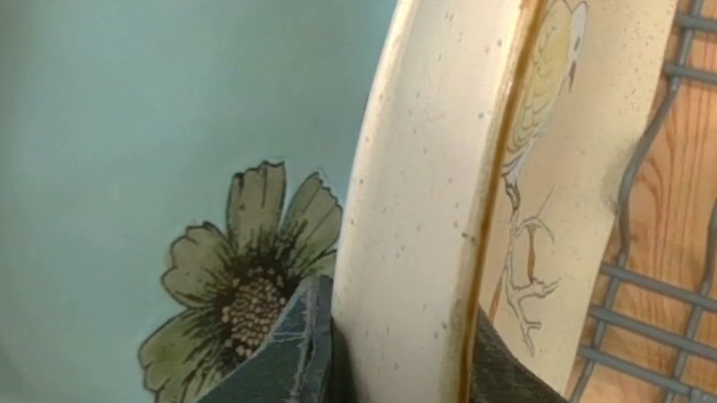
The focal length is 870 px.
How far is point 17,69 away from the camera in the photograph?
0.613ft

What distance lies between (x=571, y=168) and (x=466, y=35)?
0.14 metres

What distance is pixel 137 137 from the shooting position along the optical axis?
232 mm

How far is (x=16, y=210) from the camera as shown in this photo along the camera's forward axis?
0.653 feet

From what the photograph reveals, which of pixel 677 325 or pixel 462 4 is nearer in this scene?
pixel 462 4

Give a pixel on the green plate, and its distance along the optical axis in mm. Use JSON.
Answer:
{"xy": [133, 75], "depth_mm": 223}

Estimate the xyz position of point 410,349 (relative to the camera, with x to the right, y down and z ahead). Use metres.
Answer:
(0.006, 0.017, 0.100)

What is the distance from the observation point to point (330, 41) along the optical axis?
0.28 m

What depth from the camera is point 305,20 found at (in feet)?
0.89

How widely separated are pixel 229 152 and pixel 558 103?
10.8 centimetres

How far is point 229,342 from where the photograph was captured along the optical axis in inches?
11.42

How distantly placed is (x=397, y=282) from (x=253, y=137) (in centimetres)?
18.1

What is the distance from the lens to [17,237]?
0.659 ft

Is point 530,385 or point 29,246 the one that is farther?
point 29,246

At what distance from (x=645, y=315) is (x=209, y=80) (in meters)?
0.17

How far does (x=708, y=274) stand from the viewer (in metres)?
0.28

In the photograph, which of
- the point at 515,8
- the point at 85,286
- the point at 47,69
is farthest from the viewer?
the point at 85,286

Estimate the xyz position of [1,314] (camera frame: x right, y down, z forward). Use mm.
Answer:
(-80, 25, 198)
